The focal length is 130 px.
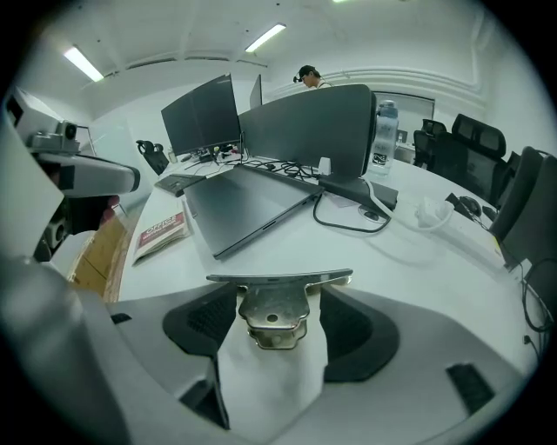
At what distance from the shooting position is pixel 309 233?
8.20 inches

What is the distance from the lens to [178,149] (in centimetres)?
73.2

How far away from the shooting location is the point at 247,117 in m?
0.542

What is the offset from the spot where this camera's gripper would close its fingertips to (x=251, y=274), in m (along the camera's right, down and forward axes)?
(-0.028, 0.017, 0.052)

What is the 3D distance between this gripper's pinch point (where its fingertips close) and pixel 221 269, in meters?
0.096

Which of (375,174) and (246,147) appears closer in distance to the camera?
(375,174)

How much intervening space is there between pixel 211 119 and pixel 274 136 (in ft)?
1.372

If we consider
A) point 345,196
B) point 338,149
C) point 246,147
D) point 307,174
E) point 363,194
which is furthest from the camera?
point 246,147

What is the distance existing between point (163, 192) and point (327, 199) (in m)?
0.654

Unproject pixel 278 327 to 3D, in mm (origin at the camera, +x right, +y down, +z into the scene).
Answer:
(-1, 78, 80)

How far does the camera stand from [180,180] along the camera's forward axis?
1.614 ft

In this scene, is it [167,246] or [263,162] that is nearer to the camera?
[167,246]

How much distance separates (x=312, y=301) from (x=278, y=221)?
131 millimetres

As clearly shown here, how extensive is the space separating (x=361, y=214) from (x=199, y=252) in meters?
0.301

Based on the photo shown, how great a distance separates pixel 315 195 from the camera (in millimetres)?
259

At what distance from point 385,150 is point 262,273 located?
0.502 metres

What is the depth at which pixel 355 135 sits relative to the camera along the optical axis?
0.263 meters

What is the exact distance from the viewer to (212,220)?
0.732ft

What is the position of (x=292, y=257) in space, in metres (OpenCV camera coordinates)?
(0.018, 0.052, 0.175)

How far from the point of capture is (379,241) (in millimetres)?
177

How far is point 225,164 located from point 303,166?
1.428 ft

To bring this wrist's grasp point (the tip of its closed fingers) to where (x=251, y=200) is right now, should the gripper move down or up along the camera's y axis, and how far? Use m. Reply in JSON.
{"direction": "up", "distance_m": 0.093}

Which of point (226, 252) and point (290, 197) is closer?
point (226, 252)

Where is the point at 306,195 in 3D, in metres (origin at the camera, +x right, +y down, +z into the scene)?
(0.053, -0.047, 0.250)

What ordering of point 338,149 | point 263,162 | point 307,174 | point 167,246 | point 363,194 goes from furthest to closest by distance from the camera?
point 263,162
point 307,174
point 338,149
point 363,194
point 167,246

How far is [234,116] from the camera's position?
21.16 inches

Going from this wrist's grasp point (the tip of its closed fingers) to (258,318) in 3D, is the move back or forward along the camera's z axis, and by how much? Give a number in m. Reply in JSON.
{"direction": "back", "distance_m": 0.021}
